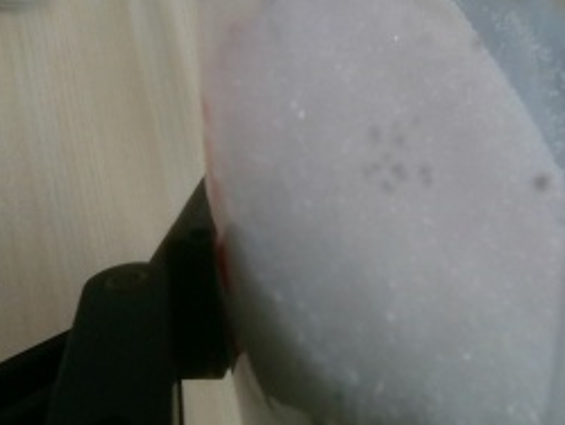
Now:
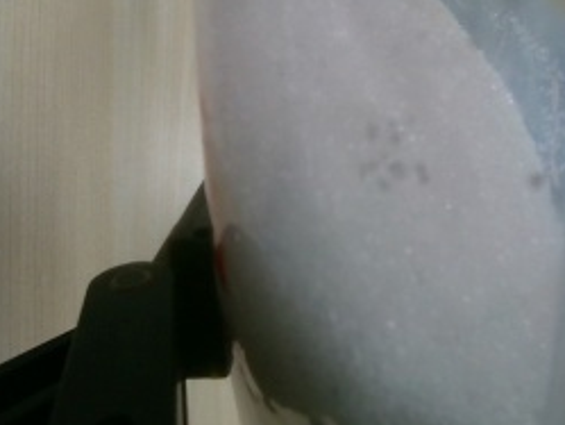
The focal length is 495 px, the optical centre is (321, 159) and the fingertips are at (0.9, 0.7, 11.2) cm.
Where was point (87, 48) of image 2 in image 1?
[125, 111]
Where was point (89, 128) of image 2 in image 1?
[144, 185]
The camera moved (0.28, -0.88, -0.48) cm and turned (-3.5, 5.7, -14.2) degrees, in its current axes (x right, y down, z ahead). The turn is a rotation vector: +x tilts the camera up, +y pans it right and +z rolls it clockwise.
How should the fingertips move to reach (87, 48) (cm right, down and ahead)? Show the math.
Same point in image 1: (125, 111)
Lens distortion: small
With the camera's turn undone = (125, 111) rotated by (3.5, -5.7, 14.2) degrees = (86, 22)
Disparity in y = 22 − 48 = -26 px
Pixels from centre = 22 − 159 = -137 px
Depth = (focal length × move down − pixels from centre × move ahead) ÷ disparity = (495 × (-0.88) − (-137) × (-0.48)) ÷ (-26) = (-435.6 − 65.76) ÷ (-26) = -501.36 ÷ (-26) = 19.3 cm
Right of the camera = (x − centre x) × depth ÷ focal length = (87 − 321) × 19.3 ÷ 495 = -9.1 cm
Down from the camera = (y − centre y) × depth ÷ focal length = (48 − 159) × 19.3 ÷ 495 = -4.3 cm
From the fingertips = (right, down, depth) − fingertips = (-9.1, -4.3, 19.3) − (0.9, 0.7, 11.2) = (-10.0, -5.0, 8.1) cm
Between the fingers? no
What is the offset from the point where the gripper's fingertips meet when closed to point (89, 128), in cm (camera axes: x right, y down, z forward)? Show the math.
Same point in image 1: (144, 185)
Lens distortion: small
With the camera's turn undone = (144, 185) rotated by (3.5, -5.7, 14.2) degrees = (89, 103)
Disparity in y = 103 − 128 = -25 px
Pixels from centre = 103 − 159 = -56 px
Depth = (focal length × move down − pixels from centre × move ahead) ÷ disparity = (495 × (-0.88) − (-56) × (-0.48)) ÷ (-25) = (-435.6 − 26.88) ÷ (-25) = -462.48 ÷ (-25) = 18.5 cm
Right of the camera = (x − centre x) × depth ÷ focal length = (89 − 321) × 18.5 ÷ 495 = -8.7 cm
Down from the camera = (y − centre y) × depth ÷ focal length = (128 − 159) × 18.5 ÷ 495 = -1.2 cm
From the fingertips = (right, down, depth) − fingertips = (-8.7, -1.2, 18.5) − (0.9, 0.7, 11.2) = (-9.6, -1.9, 7.3) cm
Between the fingers? no
